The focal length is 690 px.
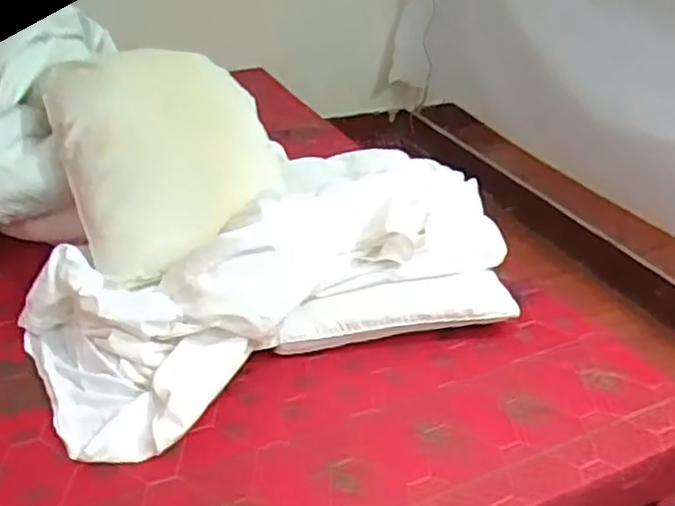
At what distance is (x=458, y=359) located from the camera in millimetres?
1153

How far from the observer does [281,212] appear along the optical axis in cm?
110.5

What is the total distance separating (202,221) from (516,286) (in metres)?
0.591

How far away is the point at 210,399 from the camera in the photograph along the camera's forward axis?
3.359 ft

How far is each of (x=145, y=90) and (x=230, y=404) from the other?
55.7 cm

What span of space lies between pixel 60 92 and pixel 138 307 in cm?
38.9

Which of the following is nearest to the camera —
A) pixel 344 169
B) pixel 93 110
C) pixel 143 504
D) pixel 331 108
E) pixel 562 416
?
pixel 143 504

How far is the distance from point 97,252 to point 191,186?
0.198 metres

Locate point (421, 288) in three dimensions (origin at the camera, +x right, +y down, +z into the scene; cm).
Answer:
(13.8, 5.8, 114.2)

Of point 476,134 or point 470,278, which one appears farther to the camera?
point 476,134

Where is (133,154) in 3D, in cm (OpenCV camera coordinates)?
(-34.9, -17.0, 118.7)

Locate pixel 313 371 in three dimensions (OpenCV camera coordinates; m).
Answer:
(-0.037, 0.188, 1.101)

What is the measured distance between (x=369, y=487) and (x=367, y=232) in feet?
1.366

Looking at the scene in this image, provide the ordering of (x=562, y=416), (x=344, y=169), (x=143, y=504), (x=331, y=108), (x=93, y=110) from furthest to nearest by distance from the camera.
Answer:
(x=331, y=108) > (x=344, y=169) > (x=93, y=110) > (x=562, y=416) > (x=143, y=504)

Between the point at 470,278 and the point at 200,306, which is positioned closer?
the point at 200,306

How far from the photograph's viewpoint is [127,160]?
1.180 metres

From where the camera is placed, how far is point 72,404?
40.06 inches

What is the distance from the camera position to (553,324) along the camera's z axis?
4.108 ft

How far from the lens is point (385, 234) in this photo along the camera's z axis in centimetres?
114.3

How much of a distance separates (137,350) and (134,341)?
14 mm

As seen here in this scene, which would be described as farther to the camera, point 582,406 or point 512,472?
point 582,406

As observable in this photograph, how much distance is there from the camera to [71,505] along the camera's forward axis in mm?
873

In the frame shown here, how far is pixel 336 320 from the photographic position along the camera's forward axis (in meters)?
1.113
